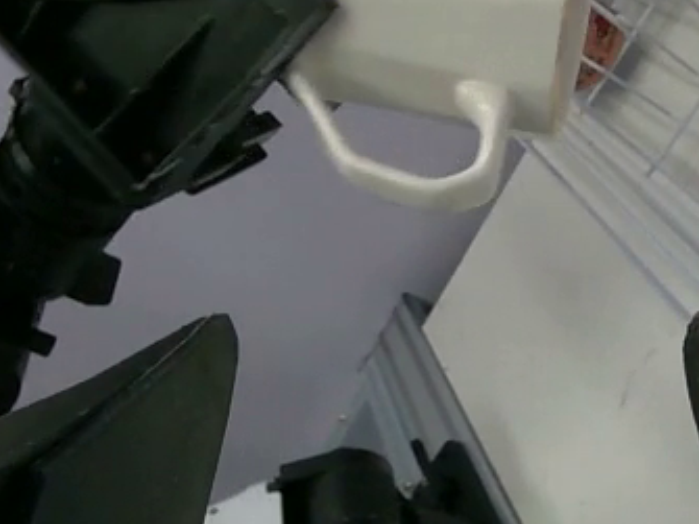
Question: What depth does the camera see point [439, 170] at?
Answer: Around 74.4cm

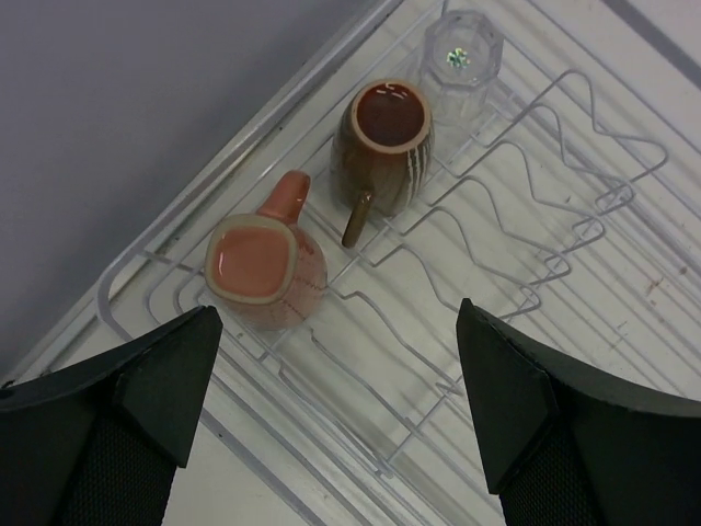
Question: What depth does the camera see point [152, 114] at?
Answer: Around 26.6cm

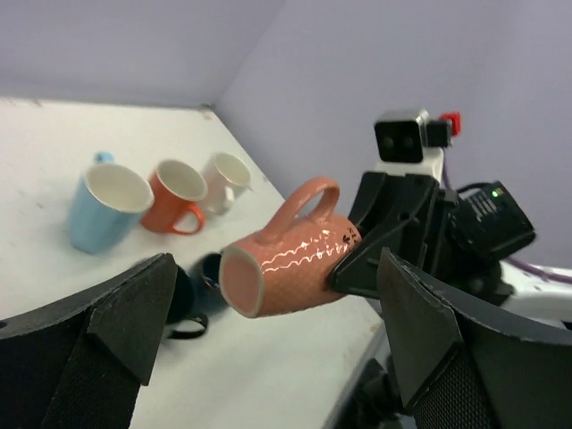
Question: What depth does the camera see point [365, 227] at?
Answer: Around 26.4cm

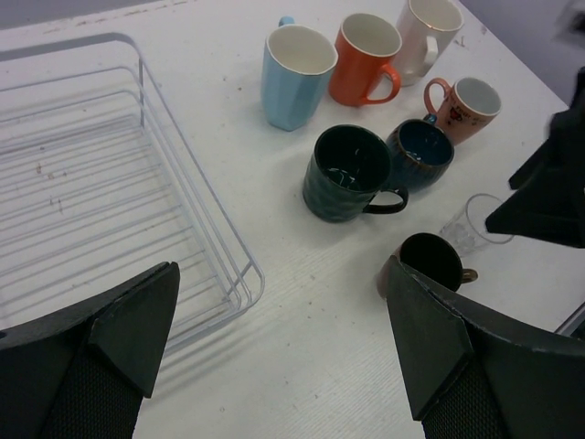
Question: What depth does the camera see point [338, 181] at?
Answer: Around 45.7cm

